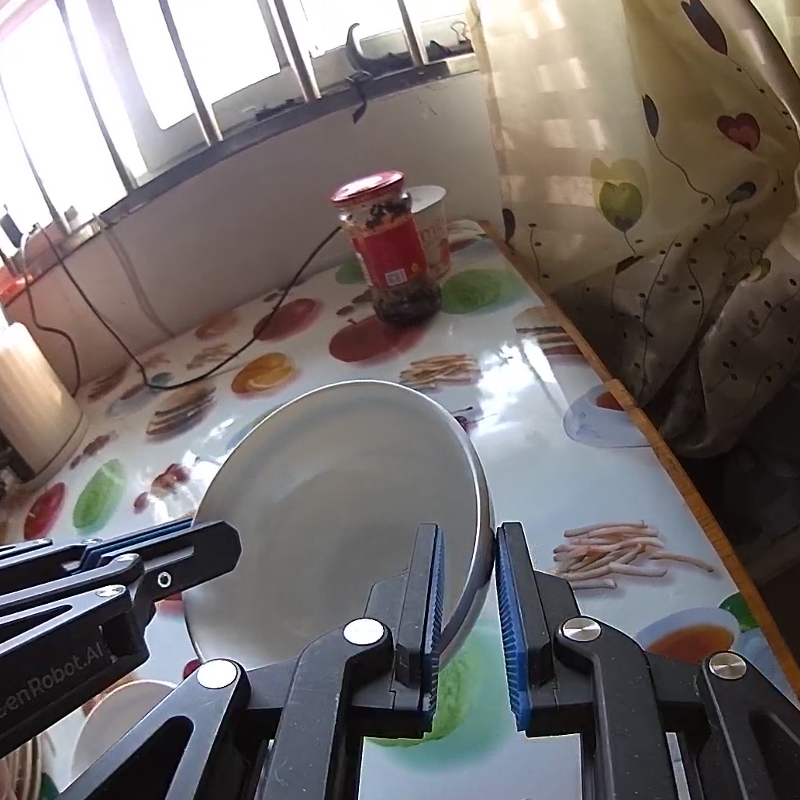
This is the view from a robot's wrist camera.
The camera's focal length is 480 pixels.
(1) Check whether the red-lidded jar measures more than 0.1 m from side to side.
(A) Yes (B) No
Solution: (B)
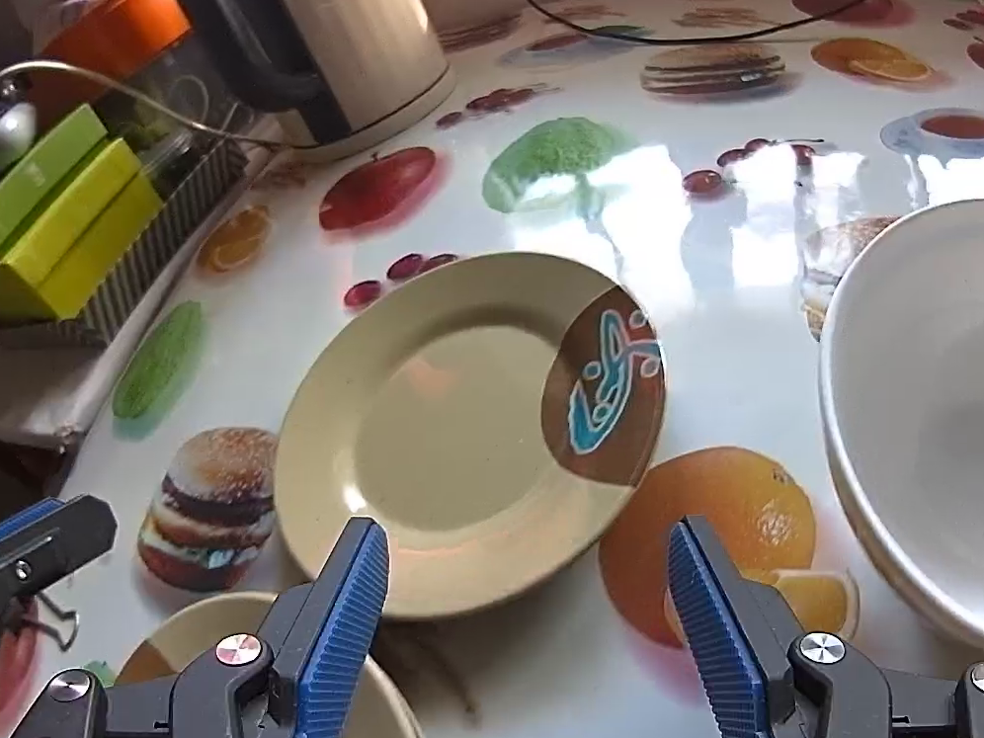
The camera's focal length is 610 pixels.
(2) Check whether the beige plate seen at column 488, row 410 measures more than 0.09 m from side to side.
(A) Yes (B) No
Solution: (A)
